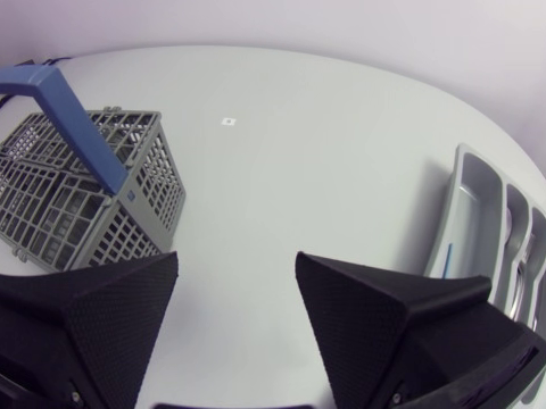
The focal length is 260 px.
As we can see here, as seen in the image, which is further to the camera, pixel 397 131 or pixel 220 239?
pixel 397 131

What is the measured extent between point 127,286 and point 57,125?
9.8 centimetres

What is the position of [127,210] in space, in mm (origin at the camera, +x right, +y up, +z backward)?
(-101, -5, -161)

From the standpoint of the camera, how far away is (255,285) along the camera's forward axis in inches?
9.33

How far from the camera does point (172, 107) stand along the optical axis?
0.376 m

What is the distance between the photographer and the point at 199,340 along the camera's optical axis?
20.6 cm

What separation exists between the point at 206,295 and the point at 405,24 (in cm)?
58.1

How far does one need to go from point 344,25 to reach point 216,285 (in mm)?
523

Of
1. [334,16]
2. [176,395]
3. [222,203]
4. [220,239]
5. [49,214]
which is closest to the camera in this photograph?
[49,214]

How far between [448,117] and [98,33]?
90.0 centimetres

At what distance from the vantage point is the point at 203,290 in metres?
0.231

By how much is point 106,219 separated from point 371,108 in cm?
40.2

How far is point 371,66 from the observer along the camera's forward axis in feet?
1.600

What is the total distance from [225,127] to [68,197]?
246 millimetres

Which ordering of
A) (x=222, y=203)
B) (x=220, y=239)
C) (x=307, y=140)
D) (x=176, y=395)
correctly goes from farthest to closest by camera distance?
1. (x=307, y=140)
2. (x=222, y=203)
3. (x=220, y=239)
4. (x=176, y=395)

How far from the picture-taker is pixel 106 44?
0.528 meters

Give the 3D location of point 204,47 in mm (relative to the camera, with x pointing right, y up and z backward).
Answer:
(-149, 362, -499)

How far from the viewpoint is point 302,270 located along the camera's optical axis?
0.108 meters

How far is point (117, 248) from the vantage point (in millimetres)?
162

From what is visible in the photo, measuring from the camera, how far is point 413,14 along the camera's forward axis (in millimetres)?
353

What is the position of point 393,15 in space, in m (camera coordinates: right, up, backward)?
(0.256, 0.367, -0.372)

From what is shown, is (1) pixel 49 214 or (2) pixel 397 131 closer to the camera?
(1) pixel 49 214

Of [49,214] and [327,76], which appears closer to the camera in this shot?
[49,214]
